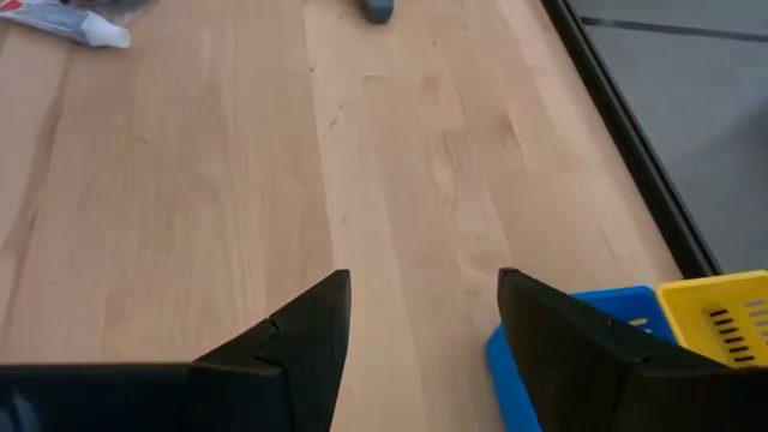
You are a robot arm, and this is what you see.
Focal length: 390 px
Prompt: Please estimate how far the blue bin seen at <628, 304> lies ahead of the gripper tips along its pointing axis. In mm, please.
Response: roughly 120 millimeters

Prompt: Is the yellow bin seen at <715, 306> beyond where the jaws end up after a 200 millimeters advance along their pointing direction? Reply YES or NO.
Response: NO

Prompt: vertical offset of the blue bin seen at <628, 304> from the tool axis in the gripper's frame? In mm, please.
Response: down by 85 millimeters

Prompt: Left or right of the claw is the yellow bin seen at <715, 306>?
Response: right

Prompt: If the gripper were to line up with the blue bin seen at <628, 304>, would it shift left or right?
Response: right

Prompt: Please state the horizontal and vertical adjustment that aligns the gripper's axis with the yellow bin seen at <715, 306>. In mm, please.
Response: right by 250 millimeters, then down by 117 millimeters

